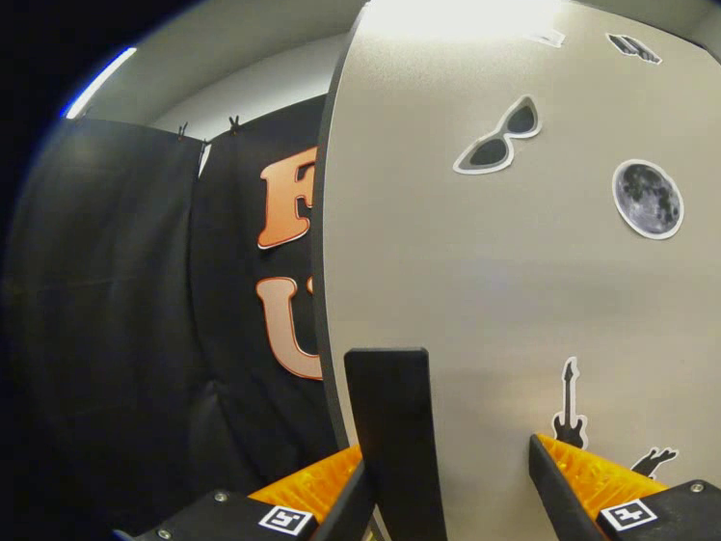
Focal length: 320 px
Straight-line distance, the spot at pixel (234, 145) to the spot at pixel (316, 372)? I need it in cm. Somewhere around 90.0 centimetres.
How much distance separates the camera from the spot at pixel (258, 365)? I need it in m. Estimated at 0.838 metres.
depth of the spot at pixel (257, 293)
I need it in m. Maybe 0.849 metres.
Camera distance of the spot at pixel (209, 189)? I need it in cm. It's 97.8 centimetres away.
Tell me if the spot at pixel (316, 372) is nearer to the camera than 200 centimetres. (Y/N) Y
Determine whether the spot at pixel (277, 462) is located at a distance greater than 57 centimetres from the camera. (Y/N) Y
